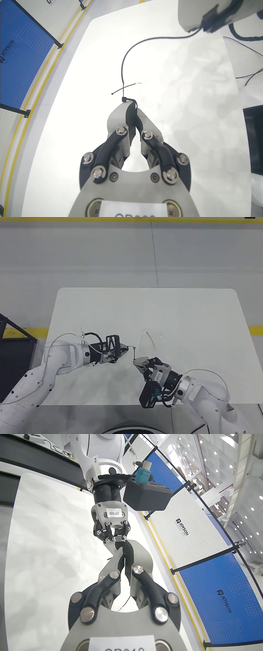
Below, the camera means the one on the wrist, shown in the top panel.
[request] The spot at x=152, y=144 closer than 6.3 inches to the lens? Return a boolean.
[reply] true
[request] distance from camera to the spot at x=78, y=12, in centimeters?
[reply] approximately 220.6 centimeters
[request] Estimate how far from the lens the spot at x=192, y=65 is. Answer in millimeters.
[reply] approximately 259 millimeters
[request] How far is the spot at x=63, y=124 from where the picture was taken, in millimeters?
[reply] approximately 328 millimeters
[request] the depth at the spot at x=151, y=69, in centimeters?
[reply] approximately 29.6 centimeters
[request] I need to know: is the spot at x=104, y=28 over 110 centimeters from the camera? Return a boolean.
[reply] false
